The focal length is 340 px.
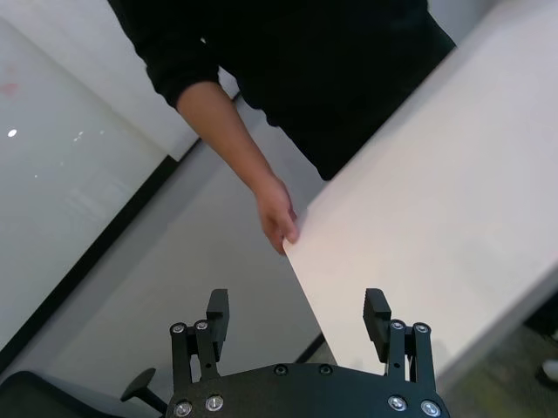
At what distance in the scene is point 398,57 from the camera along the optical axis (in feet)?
1.829

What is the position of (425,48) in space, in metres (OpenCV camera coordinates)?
(0.249, -0.267, 0.565)

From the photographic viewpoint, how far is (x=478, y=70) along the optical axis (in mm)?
476

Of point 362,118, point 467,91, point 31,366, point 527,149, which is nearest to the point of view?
point 527,149

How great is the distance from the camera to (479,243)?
28.2 cm

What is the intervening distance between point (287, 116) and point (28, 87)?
42.49 inches

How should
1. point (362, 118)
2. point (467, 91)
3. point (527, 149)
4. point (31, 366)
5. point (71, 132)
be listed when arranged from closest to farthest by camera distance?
point (527, 149) < point (467, 91) < point (362, 118) < point (71, 132) < point (31, 366)

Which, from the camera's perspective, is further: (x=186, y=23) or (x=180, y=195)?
(x=180, y=195)

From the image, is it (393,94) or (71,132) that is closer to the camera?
(393,94)

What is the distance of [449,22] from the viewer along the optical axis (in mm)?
1328

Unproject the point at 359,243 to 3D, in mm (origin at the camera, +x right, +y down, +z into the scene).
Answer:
(102, 43, 416)

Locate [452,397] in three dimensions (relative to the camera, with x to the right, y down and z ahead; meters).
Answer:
(0.525, 0.563, 1.005)

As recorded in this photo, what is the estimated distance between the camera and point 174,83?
0.553 meters

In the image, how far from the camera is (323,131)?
65.2 centimetres

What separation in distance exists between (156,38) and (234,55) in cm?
12.7

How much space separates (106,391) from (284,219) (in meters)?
1.513

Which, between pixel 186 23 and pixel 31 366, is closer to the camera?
pixel 186 23

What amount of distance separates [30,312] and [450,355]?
1.637m

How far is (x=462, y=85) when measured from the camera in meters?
0.481

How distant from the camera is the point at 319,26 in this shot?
52.2cm

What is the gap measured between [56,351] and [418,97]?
1669 mm

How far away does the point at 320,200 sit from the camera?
1.947 feet

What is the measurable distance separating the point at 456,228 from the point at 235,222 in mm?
1225
